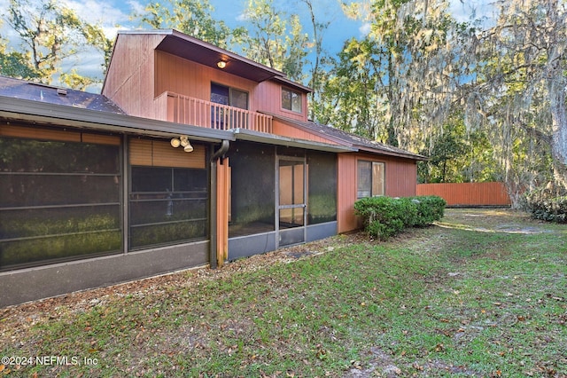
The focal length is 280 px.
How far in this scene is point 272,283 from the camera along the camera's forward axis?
4203 millimetres

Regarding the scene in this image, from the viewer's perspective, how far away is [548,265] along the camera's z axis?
15.1 feet

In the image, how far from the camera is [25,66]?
16156 millimetres

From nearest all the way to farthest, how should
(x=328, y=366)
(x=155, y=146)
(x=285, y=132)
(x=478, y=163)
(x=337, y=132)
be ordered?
(x=328, y=366) → (x=155, y=146) → (x=285, y=132) → (x=337, y=132) → (x=478, y=163)

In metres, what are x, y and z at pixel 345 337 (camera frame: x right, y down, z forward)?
(0.62, 1.50, 2.81)

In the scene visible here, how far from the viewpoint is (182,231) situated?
4762 mm

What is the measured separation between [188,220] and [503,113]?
11447 mm

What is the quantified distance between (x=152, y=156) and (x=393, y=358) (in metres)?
4.17

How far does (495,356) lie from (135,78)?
10.3 meters

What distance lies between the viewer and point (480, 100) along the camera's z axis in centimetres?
1015

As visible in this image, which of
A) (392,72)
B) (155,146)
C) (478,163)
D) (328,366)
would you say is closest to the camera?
(328,366)

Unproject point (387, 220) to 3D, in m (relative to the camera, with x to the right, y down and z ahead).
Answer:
(2.59, 0.78, 6.90)

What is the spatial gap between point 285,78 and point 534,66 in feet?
27.4

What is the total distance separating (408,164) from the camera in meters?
10.8

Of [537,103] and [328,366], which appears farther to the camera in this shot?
[537,103]

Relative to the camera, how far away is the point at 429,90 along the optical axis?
10891mm

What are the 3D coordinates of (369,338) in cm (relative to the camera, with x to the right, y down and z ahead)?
(87, 150, 279)

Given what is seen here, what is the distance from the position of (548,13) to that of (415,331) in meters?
11.3

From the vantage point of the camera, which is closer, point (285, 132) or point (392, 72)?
point (285, 132)

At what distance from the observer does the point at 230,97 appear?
30.5ft

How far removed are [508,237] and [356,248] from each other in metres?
4.46

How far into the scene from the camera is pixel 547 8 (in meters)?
8.61

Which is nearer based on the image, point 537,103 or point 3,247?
point 3,247
